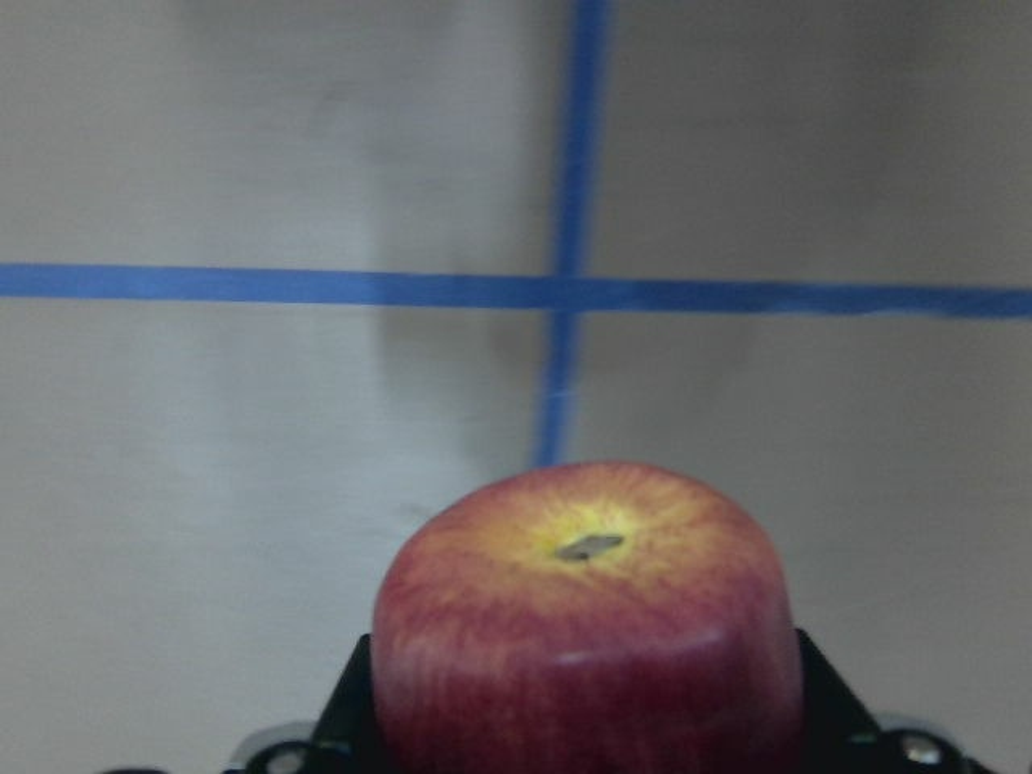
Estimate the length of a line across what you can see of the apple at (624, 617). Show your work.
Physical size ≈ 8.2 cm
Opposite edges: (373, 617), (790, 617)
Size in the image = 790 − 373 = 417 px
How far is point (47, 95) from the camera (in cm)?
19.2
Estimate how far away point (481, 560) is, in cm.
14.6
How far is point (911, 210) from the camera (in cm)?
21.0
